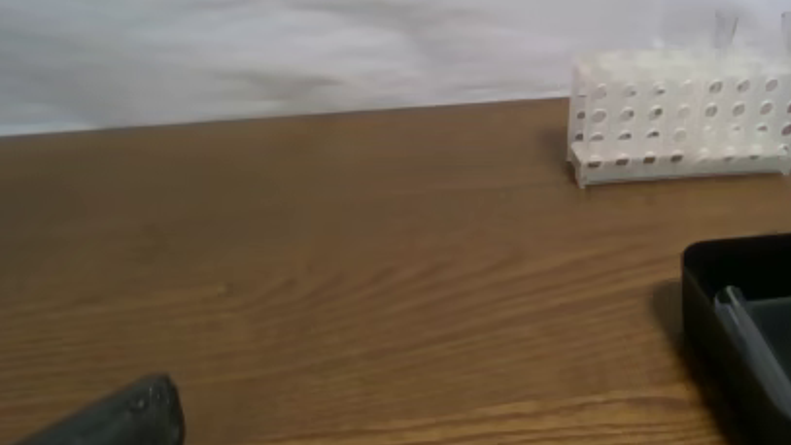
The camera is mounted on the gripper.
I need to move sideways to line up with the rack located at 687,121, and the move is six inches right.
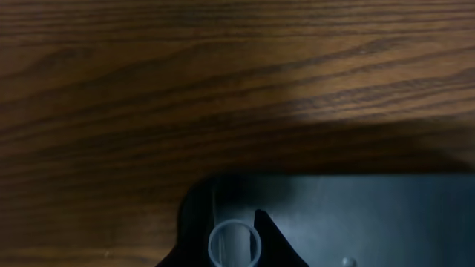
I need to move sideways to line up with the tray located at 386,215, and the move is three inches right.
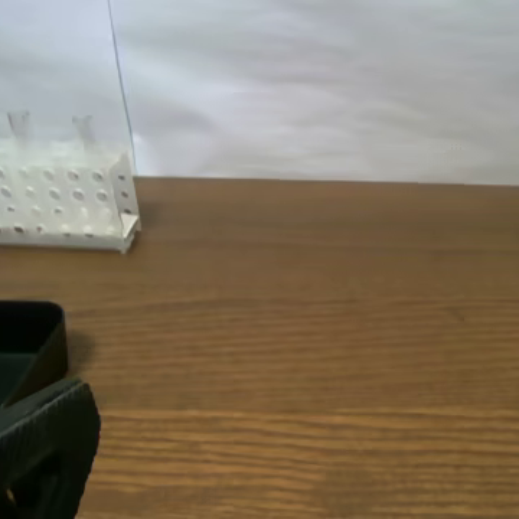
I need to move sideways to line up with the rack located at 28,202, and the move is twelve inches left.
